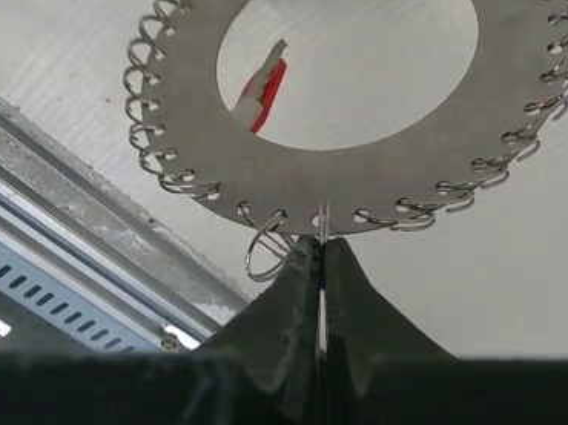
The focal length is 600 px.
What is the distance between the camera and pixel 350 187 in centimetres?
16.1

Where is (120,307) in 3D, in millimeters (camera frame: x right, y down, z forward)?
(-104, 61, 397)

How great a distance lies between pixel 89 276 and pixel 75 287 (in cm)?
1.5

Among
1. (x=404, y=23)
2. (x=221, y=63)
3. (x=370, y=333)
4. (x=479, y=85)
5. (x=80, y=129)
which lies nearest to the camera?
(x=370, y=333)

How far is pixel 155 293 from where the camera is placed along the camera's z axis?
386 millimetres

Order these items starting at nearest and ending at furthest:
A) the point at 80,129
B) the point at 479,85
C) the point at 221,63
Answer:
the point at 479,85
the point at 221,63
the point at 80,129

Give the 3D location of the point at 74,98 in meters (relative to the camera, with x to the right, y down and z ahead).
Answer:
(-0.101, -0.055, 0.295)

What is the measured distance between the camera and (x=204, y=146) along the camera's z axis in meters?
0.182

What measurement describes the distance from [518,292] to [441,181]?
0.740 ft

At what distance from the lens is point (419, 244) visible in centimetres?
33.2

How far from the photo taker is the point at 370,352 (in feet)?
0.255

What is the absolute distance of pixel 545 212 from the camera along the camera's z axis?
1.011 feet

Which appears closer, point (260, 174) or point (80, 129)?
point (260, 174)

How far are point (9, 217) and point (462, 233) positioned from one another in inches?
10.04

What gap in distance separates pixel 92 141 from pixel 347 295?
24.0 centimetres

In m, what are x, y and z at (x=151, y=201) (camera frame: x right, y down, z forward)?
(-0.072, -0.006, 0.332)

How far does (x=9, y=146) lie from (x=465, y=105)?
25.1 centimetres

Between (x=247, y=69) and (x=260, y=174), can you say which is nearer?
(x=260, y=174)

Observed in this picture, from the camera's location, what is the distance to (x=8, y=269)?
1.254 ft

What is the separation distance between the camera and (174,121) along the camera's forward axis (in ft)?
0.622

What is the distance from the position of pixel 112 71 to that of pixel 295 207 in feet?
0.522

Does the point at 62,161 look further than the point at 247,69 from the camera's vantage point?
Yes

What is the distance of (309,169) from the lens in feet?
0.555
